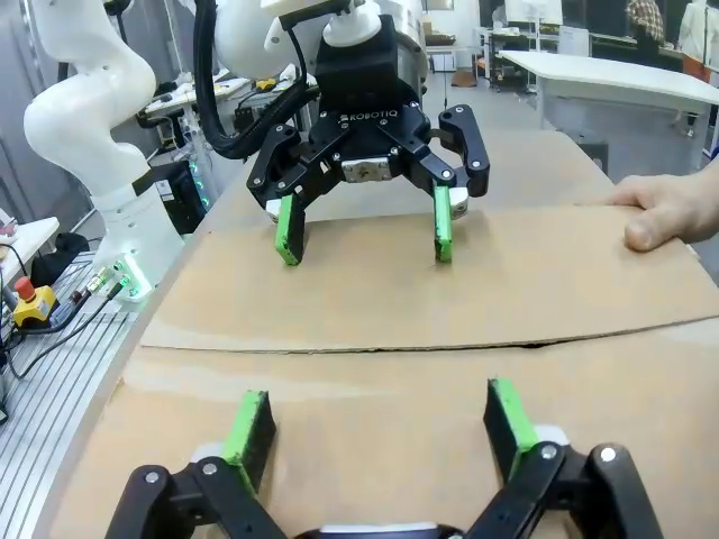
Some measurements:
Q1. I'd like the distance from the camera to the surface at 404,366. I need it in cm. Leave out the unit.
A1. 17.7

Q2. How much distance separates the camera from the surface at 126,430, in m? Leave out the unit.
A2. 0.147

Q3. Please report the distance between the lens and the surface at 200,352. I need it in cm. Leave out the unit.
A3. 19.7

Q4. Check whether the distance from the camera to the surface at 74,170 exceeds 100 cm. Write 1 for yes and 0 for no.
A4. 0

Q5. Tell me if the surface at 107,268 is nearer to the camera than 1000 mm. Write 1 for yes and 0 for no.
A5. 1

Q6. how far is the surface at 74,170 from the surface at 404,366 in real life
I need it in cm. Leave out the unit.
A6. 56.6

